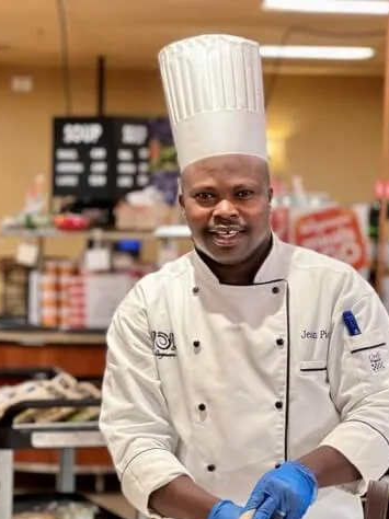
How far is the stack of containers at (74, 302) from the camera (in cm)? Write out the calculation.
Opposite edges: (73, 275), (72, 329)
Actual span ≈ 32.7 cm
Apparent span = √((73 − 72)² + (329 − 275)²) = 54 px
Focal length ≈ 1100 px
Depth = focal length × actual span / apparent span = 1100 × 32.7 / 54 = 666.1 cm
